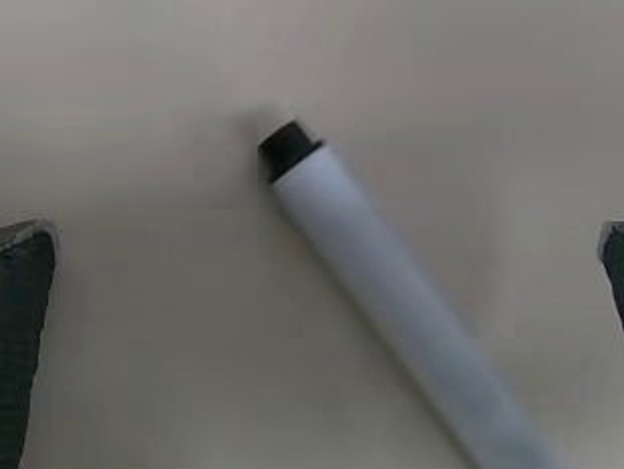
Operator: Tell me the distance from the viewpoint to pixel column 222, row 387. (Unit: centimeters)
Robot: 10.6 cm
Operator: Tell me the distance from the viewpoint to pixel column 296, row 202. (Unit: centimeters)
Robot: 11.2 cm
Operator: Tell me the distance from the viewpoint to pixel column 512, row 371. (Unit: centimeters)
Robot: 11.7 cm
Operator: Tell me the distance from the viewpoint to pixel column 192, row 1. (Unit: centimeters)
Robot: 11.6 cm
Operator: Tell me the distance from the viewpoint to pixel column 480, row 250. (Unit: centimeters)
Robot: 11.9 cm
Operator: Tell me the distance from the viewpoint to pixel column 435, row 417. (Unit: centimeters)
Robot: 11.3 cm
